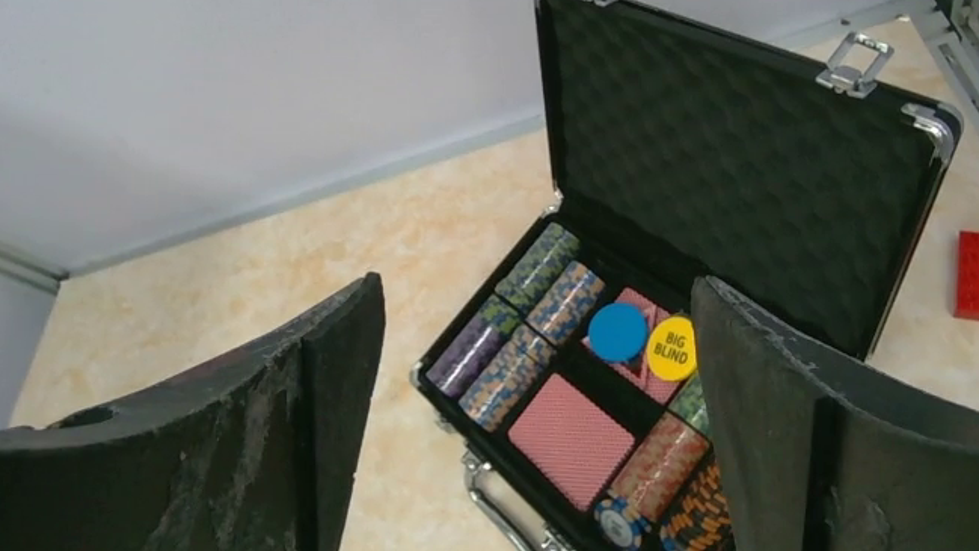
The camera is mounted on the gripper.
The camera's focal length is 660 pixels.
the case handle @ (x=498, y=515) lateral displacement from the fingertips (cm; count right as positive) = -4
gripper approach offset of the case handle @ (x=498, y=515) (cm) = 6
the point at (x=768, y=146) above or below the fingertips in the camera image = above
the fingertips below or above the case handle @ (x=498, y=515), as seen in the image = above
